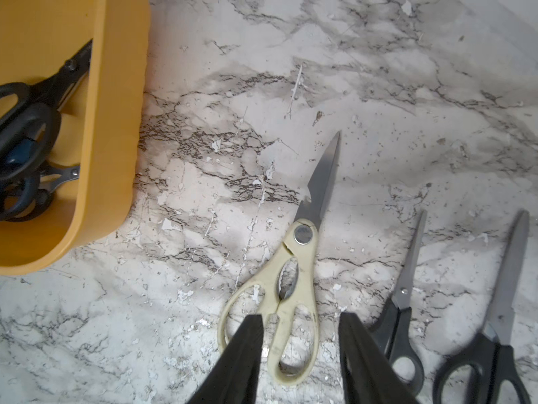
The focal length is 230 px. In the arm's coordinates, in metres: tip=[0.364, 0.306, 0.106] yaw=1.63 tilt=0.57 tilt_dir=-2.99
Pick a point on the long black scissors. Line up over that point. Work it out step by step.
Long black scissors: pixel (390, 329)
Where the gripper would land: (302, 280)
Offset right in the picture ≈ 0.069 m
Offset up in the picture ≈ -0.034 m
Picture right, in the arm's axes = (cos(yaw), sin(yaw)) = (cos(1.63), sin(1.63)) = (-0.059, 0.998)
Picture up, in the arm's axes = (-sin(yaw), cos(yaw)) = (-0.998, -0.059)
Move = offset right · picture right + offset up · picture up = 0.069 · (-0.059, 0.998) + (-0.034) · (-0.998, -0.059) = (0.030, 0.071) m
Goal = tip + move = (0.364, 0.306) + (0.030, 0.071) = (0.394, 0.377) m
Length of the move = √(0.030² + 0.071²) = 0.077 m
Lined up to begin with (within 0.02 m)? 0.077 ≥ 0.02, so no
